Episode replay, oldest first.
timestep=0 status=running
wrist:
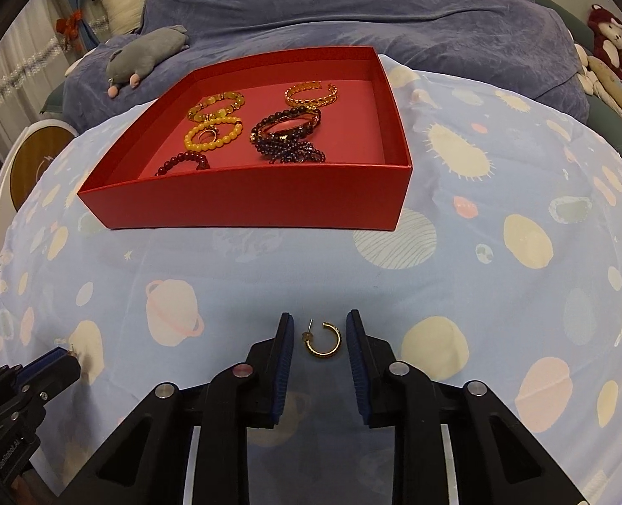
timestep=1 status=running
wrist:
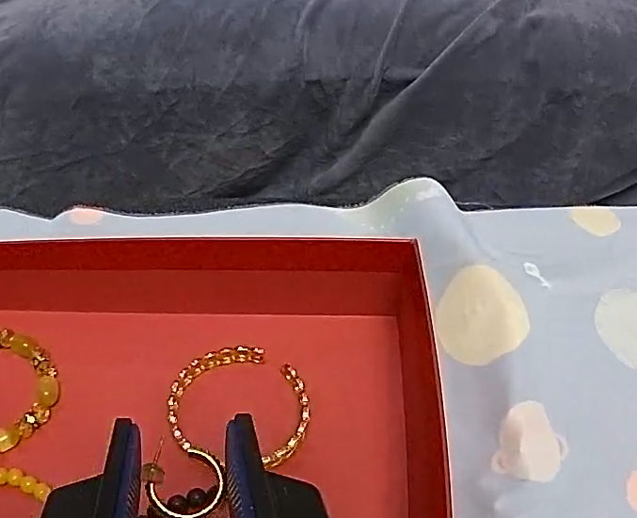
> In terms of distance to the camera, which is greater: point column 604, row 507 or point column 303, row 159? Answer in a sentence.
Point column 303, row 159 is farther.
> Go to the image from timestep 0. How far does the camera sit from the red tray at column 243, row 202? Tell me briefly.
Roughly 0.14 m.
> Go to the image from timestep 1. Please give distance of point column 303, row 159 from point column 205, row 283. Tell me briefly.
Straight line: 0.54 m.
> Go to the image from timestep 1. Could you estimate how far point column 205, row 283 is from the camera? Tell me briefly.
0.25 m or so.
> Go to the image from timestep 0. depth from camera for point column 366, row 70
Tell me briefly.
Maybe 0.25 m.
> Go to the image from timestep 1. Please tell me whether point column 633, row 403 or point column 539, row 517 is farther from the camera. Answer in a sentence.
I think point column 633, row 403.
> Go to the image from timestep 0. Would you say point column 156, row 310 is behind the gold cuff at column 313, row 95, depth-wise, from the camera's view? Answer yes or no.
No.
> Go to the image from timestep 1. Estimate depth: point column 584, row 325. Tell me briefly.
Looks like 0.27 m.
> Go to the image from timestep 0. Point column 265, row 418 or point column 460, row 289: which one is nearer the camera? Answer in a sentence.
Point column 265, row 418 is in front.
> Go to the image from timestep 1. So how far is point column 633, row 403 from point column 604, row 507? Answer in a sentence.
They're about 0.06 m apart.
